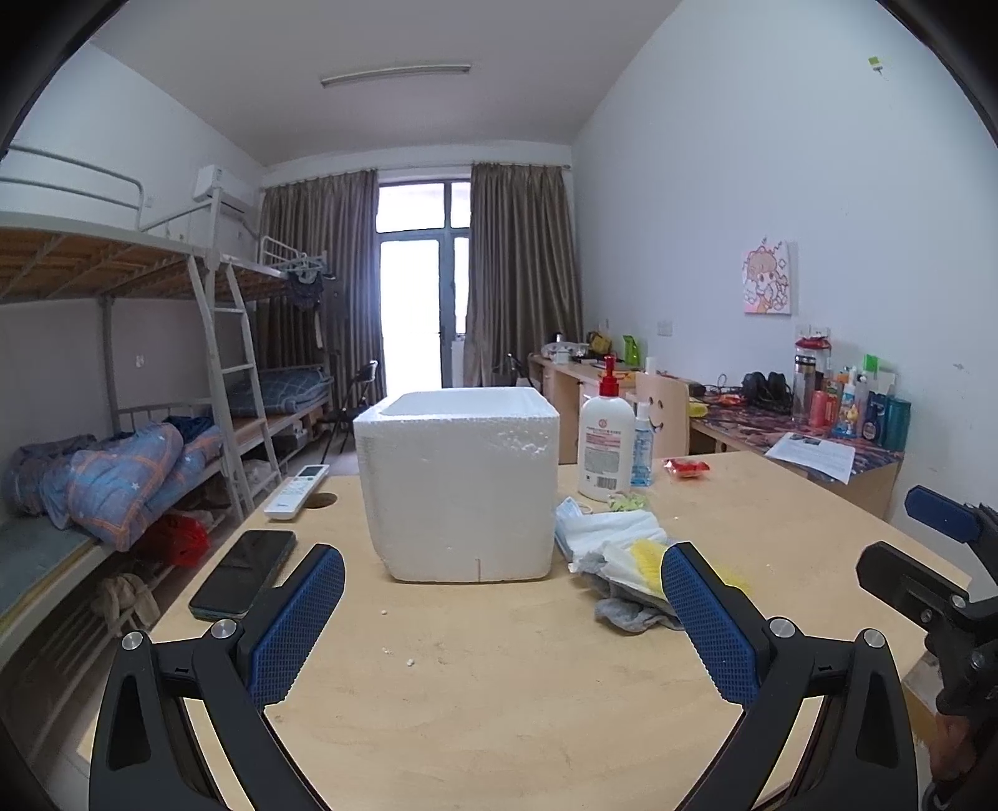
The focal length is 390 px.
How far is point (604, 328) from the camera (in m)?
3.02
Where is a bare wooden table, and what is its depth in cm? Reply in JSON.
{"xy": [499, 687], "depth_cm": 22.2}
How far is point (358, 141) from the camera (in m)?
2.81
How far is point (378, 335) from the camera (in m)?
3.51
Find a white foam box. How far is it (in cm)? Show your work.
Pixel: (462, 481)
Edge pixels: (360, 486), (557, 484)
Apparent size = sqrt((557 - 360)**2 + (486 - 484)**2) = 197 px
True size ~ 16.8 cm
Depth = focal length * true size / apparent size = 390 * 16.8 / 197 = 33.3 cm
